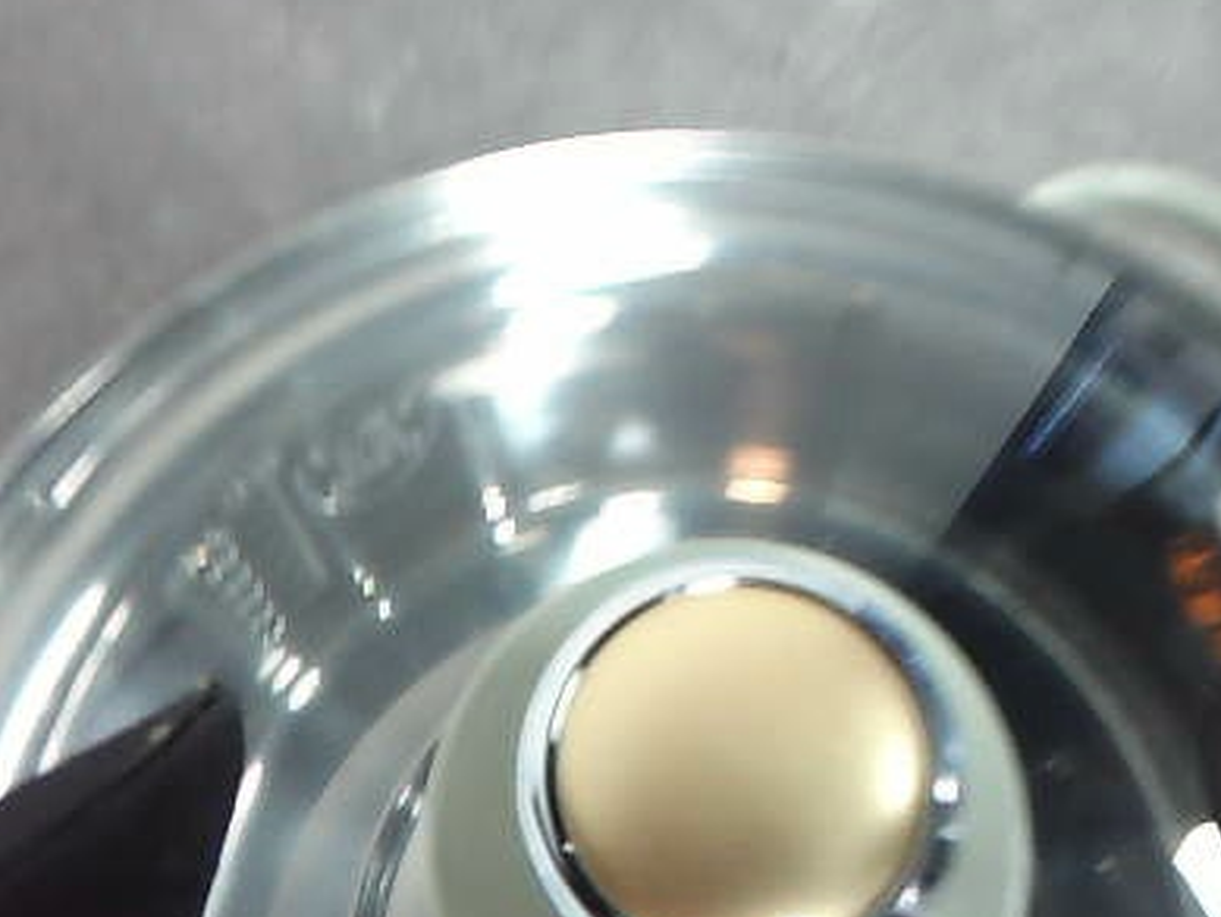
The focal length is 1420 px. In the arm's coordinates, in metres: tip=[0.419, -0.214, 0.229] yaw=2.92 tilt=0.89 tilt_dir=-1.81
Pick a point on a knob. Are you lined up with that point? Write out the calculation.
Knob: at (745, 858)
Going straight down, the gripper lands at: (720, 777)
Gap right in the picture ~ 0.003 m
Gap up in the picture ~ -0.008 m
Picture right, in the arm's axes = (cos(yaw), sin(yaw)) = (cos(2.92), sin(2.92)) = (-0.976, 0.220)
Picture up, in the arm's axes = (-sin(yaw), cos(yaw)) = (-0.220, -0.976)
Move = gap right * picture right + gap up * picture up = 0.003 * (-0.976, 0.220) + (-0.008) * (-0.220, -0.976) = (-0.001, 0.008) m
Target = tip + move = (0.419, -0.214) + (-0.001, 0.008) = (0.418, -0.206) m
Distance to move = sqrt((-0.001)**2 + 0.008**2) = 0.008 m
Lined up (within 0.02 m)? 0.008 < 0.02, so yes
